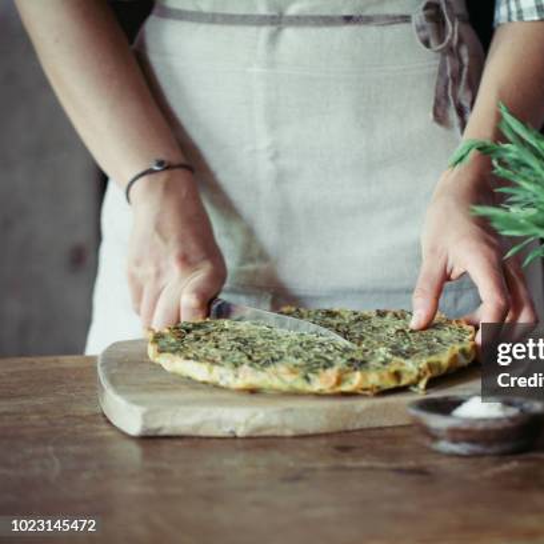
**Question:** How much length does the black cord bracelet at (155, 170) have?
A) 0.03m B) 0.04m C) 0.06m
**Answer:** C

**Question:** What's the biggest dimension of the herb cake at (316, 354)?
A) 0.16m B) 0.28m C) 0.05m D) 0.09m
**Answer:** B

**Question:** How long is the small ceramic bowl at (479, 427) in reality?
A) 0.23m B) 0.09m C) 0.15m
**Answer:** B

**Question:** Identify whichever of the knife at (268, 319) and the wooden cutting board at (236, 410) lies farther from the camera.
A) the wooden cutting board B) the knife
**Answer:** B

